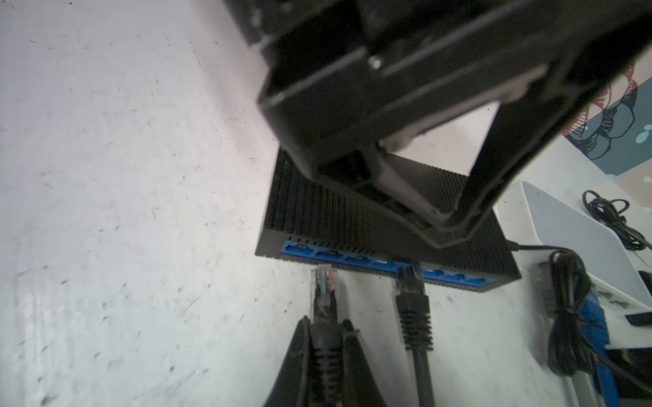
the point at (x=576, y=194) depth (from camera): 27 cm
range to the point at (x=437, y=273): 13 cm
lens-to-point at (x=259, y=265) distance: 11 cm
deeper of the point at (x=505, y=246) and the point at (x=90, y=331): the point at (x=505, y=246)
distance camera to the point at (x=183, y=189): 12 cm
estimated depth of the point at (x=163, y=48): 16 cm
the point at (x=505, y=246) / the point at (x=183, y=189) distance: 18 cm
